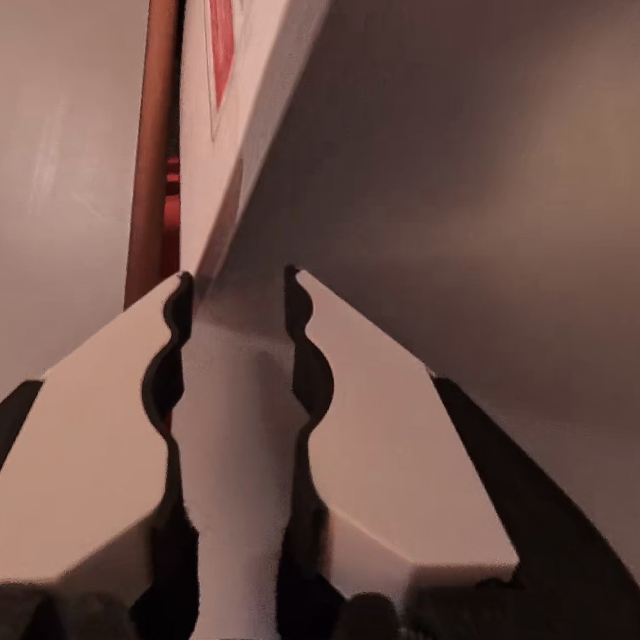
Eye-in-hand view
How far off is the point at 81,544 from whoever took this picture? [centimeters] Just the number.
6.2
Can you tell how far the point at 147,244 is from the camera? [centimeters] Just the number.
18.6
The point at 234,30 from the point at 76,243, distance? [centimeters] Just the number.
10.7
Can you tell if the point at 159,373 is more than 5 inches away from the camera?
no
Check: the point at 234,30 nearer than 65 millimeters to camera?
no
